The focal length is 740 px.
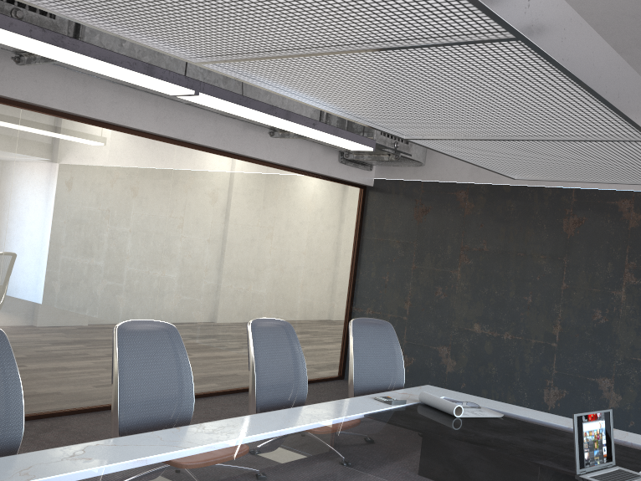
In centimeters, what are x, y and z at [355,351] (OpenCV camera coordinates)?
(23, 75, 502)

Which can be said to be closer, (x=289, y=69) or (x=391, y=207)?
(x=289, y=69)

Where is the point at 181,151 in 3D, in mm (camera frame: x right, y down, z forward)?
(-1291, -822, 6858)

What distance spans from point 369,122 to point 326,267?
199 inches

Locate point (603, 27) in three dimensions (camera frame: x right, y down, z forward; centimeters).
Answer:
(194, -146, 508)

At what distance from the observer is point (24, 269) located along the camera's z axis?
570cm

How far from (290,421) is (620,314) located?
484 cm

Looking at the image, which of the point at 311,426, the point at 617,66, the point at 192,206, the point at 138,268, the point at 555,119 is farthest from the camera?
the point at 192,206

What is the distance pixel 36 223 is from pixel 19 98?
97 cm

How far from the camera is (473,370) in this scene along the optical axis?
8.29 metres

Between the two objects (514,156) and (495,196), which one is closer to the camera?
(514,156)

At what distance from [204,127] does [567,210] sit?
385cm

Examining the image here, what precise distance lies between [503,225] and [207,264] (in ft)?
10.8

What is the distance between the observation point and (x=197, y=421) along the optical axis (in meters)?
6.43

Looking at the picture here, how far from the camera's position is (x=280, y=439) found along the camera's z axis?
336 cm

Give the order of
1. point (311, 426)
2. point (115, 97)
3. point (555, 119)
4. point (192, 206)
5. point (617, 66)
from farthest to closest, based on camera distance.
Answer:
1. point (192, 206)
2. point (115, 97)
3. point (311, 426)
4. point (555, 119)
5. point (617, 66)

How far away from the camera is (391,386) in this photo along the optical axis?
519 cm

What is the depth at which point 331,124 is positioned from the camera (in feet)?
22.6

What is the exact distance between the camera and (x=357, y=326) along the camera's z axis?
16.8ft

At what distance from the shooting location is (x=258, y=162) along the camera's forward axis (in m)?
7.68

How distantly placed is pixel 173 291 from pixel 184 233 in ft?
1.81

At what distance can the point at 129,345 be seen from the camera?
3.53 meters

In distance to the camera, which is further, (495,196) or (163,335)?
(495,196)
